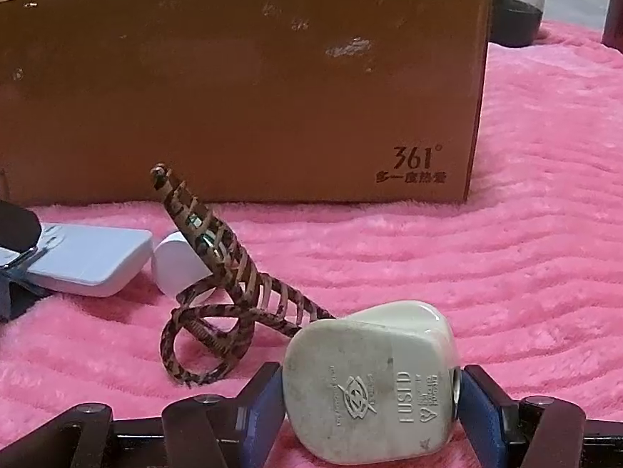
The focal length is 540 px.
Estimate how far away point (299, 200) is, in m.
0.285
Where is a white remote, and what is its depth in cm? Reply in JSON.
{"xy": [89, 262], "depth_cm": 19.6}
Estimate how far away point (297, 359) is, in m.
0.133
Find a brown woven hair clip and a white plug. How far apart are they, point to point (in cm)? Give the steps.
Brown woven hair clip: pixel (225, 269), depth ~ 17.3 cm
White plug: pixel (375, 391), depth ~ 12.8 cm
Offset in the image plane ~ 5.7 cm
Depth offset = 17.3 - 12.8 = 4.5 cm
Distance = sqrt(offset in the image plane**2 + depth offset**2) = sqrt(5.7**2 + 4.5**2) = 7.3 cm
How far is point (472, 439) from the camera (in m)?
0.113
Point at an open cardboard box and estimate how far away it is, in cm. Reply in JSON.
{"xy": [203, 69], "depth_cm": 23.5}
